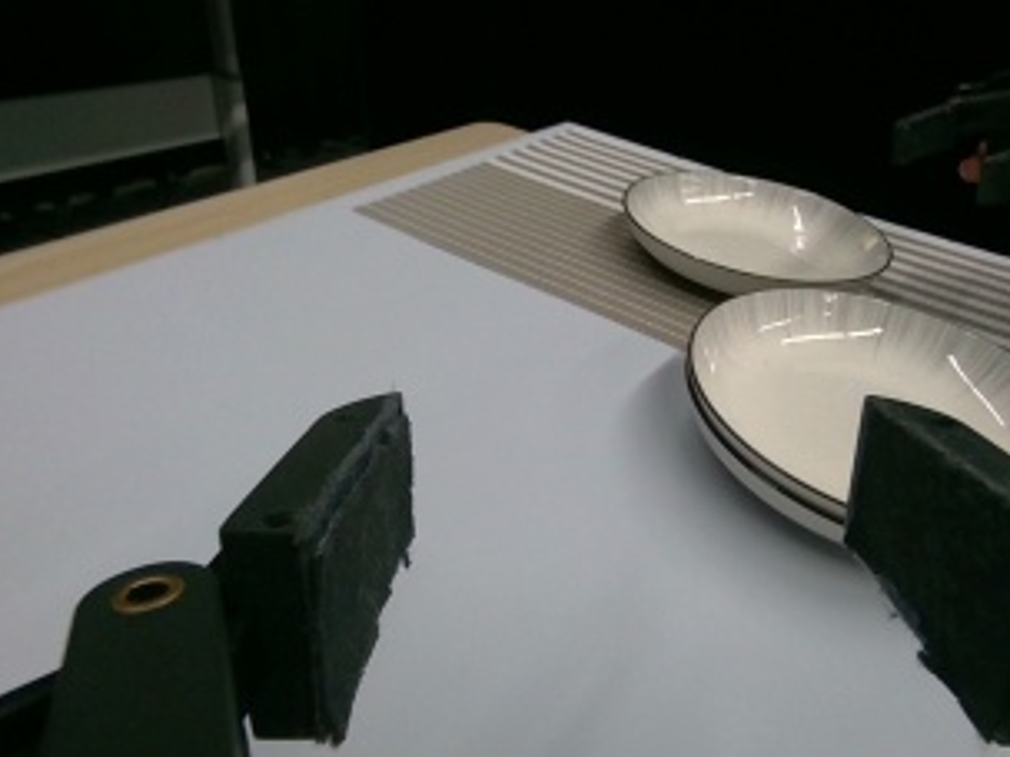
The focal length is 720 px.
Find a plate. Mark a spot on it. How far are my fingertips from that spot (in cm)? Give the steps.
Where the fingertips would meet: pixel (629, 446), depth ≈ 11.4 cm
Plate: pixel (745, 234), depth ≈ 54.8 cm
Ahead = object depth - fingertip depth = 54.8 - 11.4 = 43.4 cm
Right of the fingertips ≈ 12.5 cm
Down from the fingertips ≈ -13.3 cm
Straight-line distance = √(ahead² + right² + down²) = √(43.4² + 12.5² + (-13.3)²) = 47.1 cm
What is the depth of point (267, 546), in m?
0.07
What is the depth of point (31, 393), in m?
0.31
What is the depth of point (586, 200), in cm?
56.0
